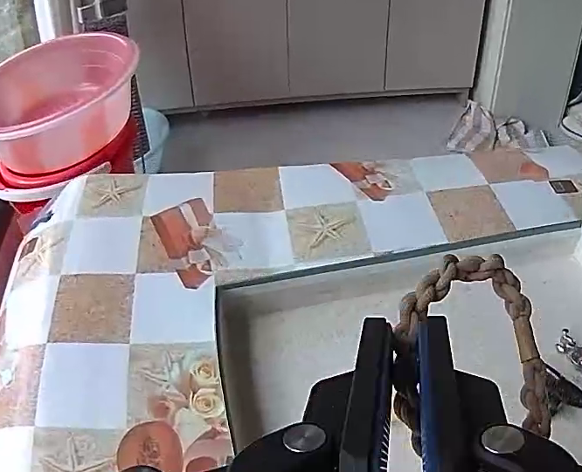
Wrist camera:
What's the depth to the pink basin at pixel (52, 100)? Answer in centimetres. 111 cm
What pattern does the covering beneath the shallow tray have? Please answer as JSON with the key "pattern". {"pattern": "checked, with starfish and roses"}
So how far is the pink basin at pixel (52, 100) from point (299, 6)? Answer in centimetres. 70 cm
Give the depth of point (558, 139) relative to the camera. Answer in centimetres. 154 cm
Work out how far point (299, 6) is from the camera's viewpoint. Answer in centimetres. 138 cm
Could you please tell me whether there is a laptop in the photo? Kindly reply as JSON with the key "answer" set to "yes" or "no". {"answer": "no"}
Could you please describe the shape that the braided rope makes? A tall, rounded loop
